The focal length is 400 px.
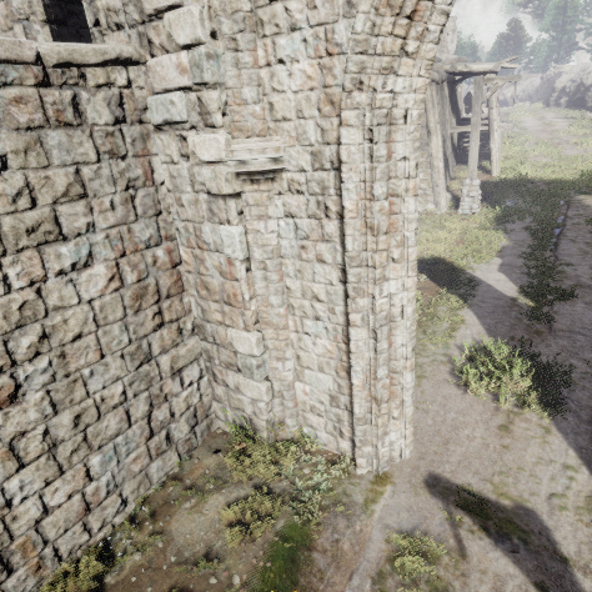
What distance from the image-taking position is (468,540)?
5.02m

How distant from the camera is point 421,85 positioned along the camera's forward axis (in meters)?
4.09

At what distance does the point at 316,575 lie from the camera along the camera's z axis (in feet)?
16.6

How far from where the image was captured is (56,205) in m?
4.85

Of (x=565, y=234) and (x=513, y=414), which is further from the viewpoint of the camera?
(x=565, y=234)

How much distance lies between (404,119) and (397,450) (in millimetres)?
4653

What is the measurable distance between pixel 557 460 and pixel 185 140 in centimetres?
698

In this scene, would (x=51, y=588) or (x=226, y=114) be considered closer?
(x=226, y=114)

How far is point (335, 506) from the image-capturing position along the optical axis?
5.81 metres

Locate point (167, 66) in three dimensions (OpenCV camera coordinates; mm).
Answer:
(-1566, -2835, 4999)

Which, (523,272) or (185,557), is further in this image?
(523,272)

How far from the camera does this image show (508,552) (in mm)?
4812

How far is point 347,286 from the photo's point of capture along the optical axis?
196 inches

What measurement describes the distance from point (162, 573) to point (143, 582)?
26 cm

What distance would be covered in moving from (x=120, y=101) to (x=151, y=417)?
4563mm

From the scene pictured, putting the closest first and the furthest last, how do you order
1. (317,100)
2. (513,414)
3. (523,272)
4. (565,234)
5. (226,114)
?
(317,100), (226,114), (513,414), (523,272), (565,234)

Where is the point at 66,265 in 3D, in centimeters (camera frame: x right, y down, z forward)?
(-278, -38, 505)

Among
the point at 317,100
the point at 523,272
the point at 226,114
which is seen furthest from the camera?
the point at 523,272

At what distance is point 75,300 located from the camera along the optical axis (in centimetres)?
521

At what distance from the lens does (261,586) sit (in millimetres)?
5123

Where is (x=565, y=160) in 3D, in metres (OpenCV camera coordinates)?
(13.69, -6.89, 19.38)

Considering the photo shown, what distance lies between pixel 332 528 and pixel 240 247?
406 cm

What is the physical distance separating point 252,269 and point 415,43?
11.1ft
